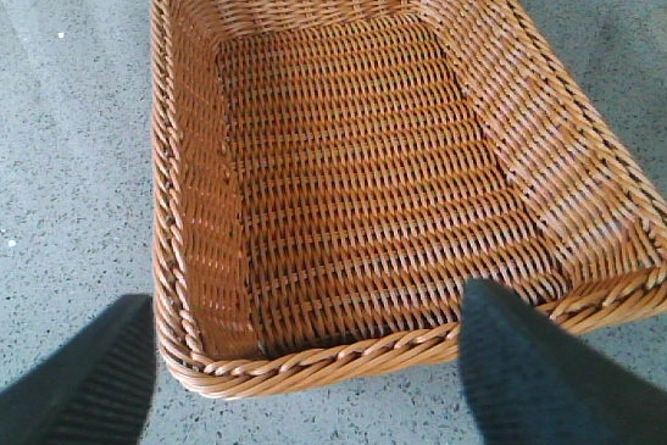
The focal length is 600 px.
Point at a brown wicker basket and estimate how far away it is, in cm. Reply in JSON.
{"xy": [374, 137], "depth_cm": 39.8}
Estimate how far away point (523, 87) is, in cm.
37.4
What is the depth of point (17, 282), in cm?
34.7
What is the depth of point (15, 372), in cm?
31.2
